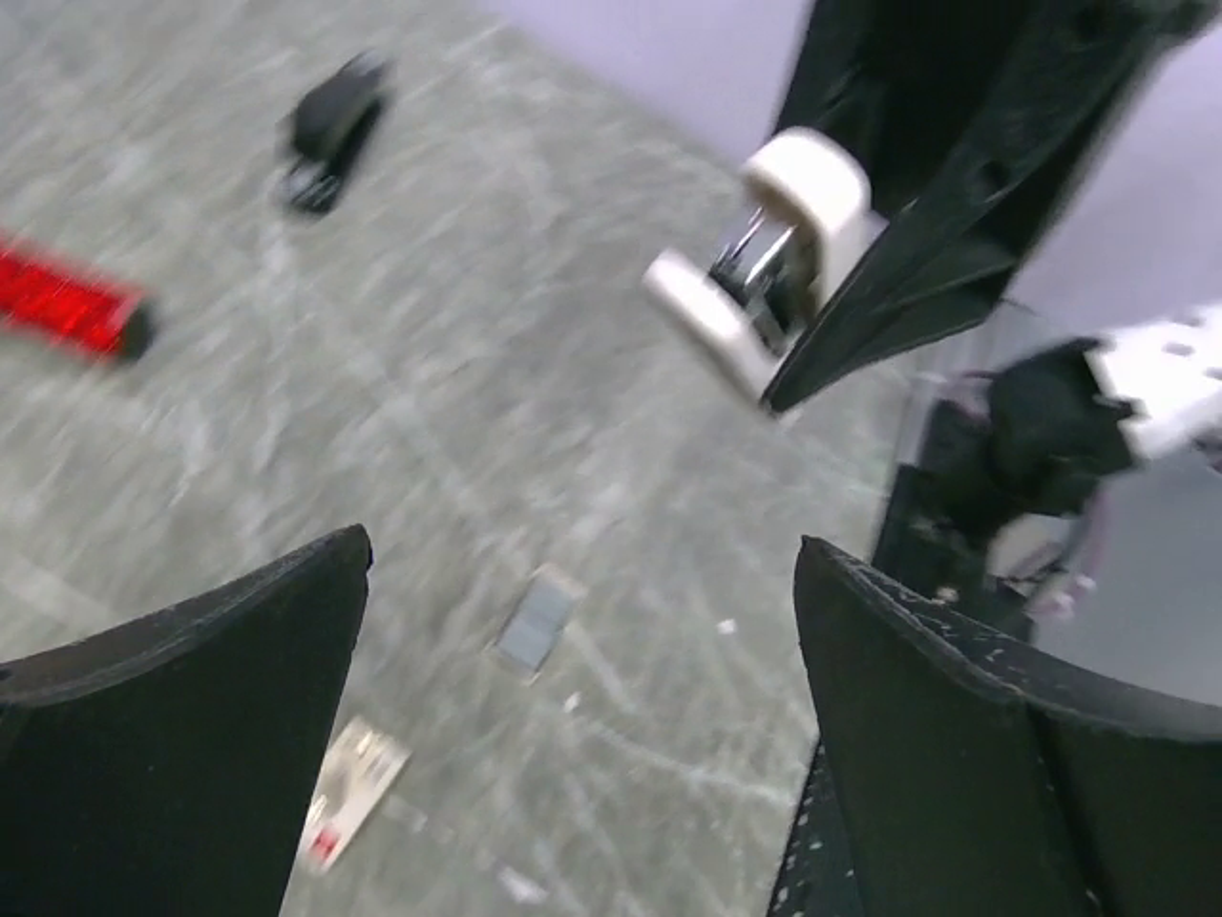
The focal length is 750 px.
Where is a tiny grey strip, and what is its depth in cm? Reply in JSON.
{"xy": [537, 619], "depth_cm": 40.5}
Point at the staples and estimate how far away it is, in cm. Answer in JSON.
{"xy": [356, 795], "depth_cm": 32.1}
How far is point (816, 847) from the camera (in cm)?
38.9
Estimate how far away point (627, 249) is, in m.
0.586
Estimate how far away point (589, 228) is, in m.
0.585
